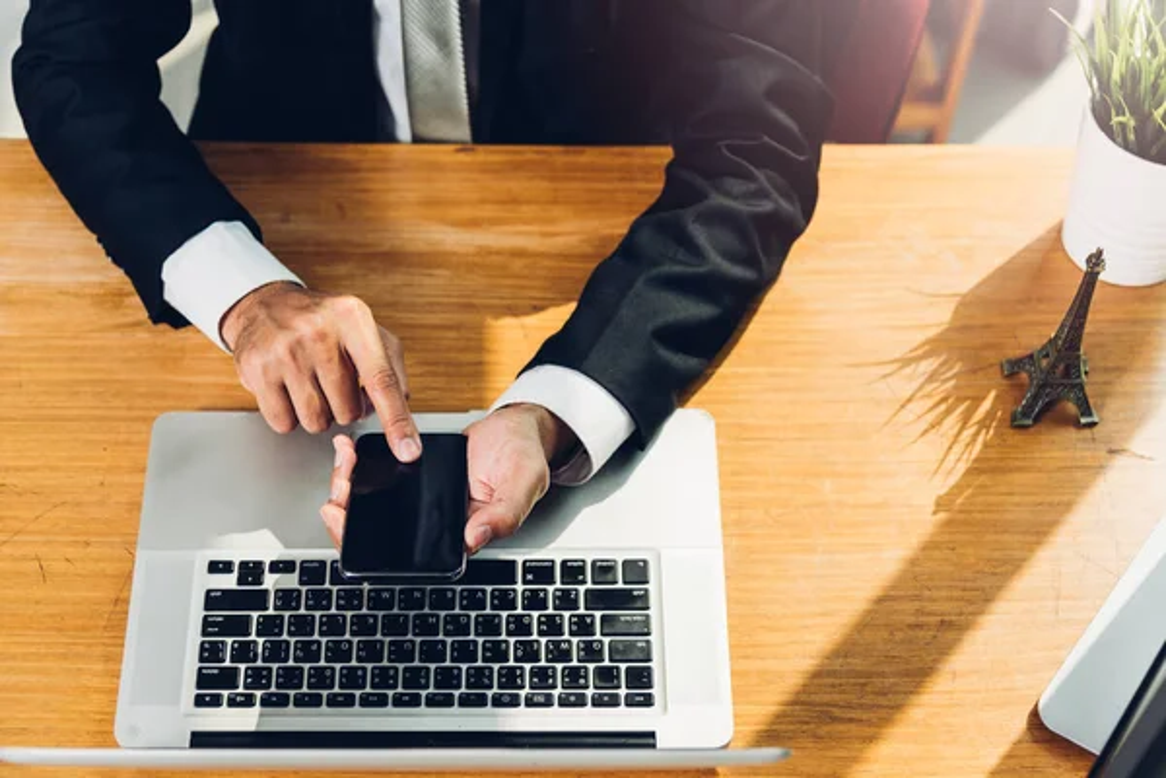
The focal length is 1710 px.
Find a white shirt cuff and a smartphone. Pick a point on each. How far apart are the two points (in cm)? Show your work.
White shirt cuff: pixel (578, 415), depth ~ 103.7 cm
Smartphone: pixel (407, 510), depth ~ 98.3 cm
Gap across the image ~ 11.2 cm
Depth gap = 103.7 - 98.3 = 5.4 cm
Straight-line distance = sqrt(gap across the image**2 + depth gap**2) = sqrt(11.2**2 + 5.4**2) = 12.4 cm
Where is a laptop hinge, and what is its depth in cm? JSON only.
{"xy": [424, 740], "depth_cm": 95.0}
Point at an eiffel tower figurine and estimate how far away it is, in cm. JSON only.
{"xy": [1060, 358], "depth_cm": 104.6}
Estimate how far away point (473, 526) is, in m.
0.98
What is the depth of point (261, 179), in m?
1.17
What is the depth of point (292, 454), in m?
1.05
